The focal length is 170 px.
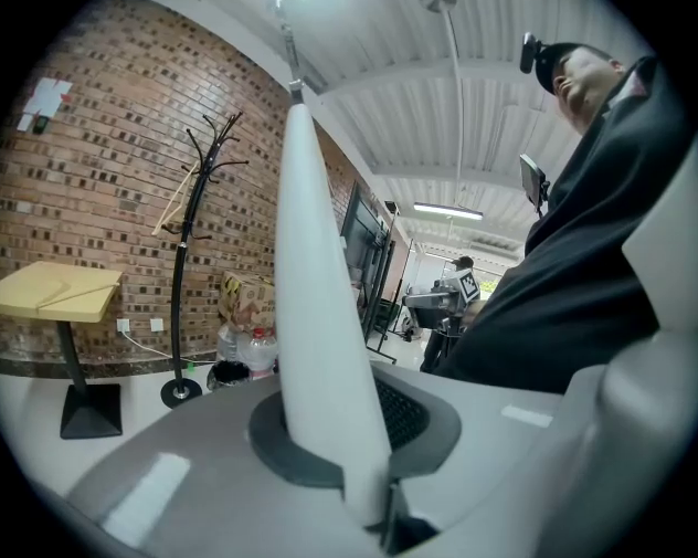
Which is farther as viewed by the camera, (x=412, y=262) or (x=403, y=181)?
(x=412, y=262)

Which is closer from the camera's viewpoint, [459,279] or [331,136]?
[459,279]

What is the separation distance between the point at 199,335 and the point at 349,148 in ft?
8.70

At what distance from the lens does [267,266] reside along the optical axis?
4.676ft

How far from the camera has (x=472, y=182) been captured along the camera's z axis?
1914 mm

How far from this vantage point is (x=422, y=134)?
1633 millimetres

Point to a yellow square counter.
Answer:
[50, 290]

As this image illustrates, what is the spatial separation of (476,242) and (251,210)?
231.46 inches

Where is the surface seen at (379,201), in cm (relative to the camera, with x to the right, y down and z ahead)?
(59.6, -151.9, 306.8)

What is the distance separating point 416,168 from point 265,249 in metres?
2.54

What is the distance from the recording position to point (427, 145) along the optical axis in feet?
5.90

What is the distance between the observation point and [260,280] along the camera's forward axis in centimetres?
116.8

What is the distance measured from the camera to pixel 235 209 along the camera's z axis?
1046 millimetres

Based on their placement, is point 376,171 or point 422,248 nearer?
point 376,171

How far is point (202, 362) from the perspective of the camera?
1015 millimetres

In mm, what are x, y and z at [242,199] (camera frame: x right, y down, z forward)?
(-803, -603, 1061)

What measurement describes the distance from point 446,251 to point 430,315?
561.5 cm

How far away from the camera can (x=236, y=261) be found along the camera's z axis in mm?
1162
